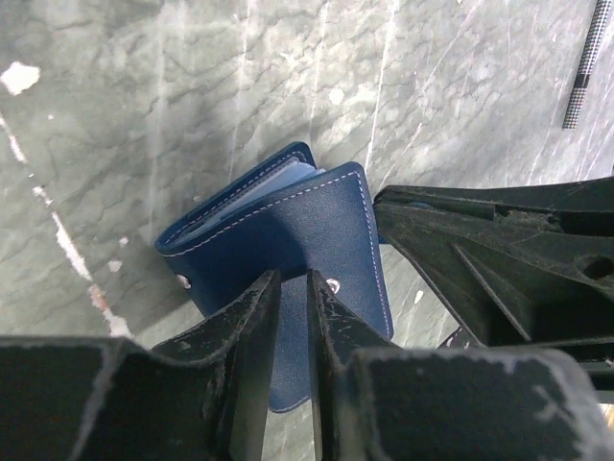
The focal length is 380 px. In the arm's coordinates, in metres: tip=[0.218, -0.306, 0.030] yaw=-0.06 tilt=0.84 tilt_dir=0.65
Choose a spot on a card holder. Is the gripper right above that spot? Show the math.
Card holder: at (314, 223)
Spot straight below the gripper: (301, 275)
Offset right in the image ≈ 0.003 m
Offset up in the image ≈ 0.023 m
Image right, in the arm's axes = (cos(yaw), sin(yaw)) = (cos(-0.06), sin(-0.06)) = (0.998, -0.060)
Image up, in the arm's axes = (-sin(yaw), cos(yaw)) = (0.060, 0.998)
Move = offset right × image right + offset up × image up = 0.003 × (0.998, -0.060) + 0.023 × (0.060, 0.998) = (0.004, 0.023) m
Goal = tip + move = (0.218, -0.306) + (0.004, 0.023) = (0.222, -0.283) m
Length of the move = √(0.004² + 0.023²) = 0.023 m
Lined up (within 0.02 m)? 0.023 ≥ 0.02, so no
